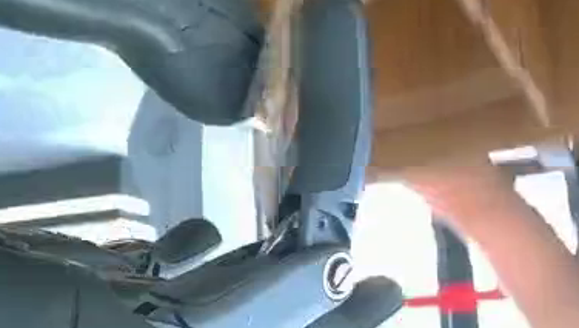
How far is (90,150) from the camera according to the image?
3361mm

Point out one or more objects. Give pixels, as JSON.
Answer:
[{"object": "thin pale card", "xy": [287, 25]}]

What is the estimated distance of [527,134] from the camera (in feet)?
0.720

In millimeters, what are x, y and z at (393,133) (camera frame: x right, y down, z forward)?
(37, -11, 240)

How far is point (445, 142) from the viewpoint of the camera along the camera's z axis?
0.756 ft

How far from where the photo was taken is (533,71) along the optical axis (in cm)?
21.9

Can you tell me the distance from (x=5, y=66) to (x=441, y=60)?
2.415 m

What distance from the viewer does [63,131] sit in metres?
3.096

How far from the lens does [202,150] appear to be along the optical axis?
139.7 centimetres

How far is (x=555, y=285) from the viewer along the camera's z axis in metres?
0.764

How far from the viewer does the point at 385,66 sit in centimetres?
22.5

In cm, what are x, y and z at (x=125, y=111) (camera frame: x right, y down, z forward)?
(-70.1, -22.7, 284.8)
